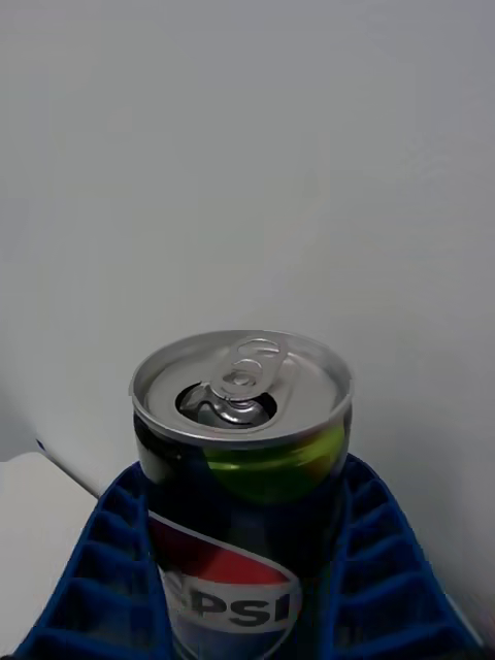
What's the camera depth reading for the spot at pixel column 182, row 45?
175mm.
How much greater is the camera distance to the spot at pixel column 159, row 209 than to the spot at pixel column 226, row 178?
40mm.
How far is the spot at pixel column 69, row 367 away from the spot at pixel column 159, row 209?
283mm.
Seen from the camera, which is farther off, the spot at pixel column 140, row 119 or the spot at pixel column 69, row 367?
The spot at pixel column 69, row 367.
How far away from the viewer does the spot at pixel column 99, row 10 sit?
195mm.
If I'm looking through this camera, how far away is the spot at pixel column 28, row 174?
317mm.
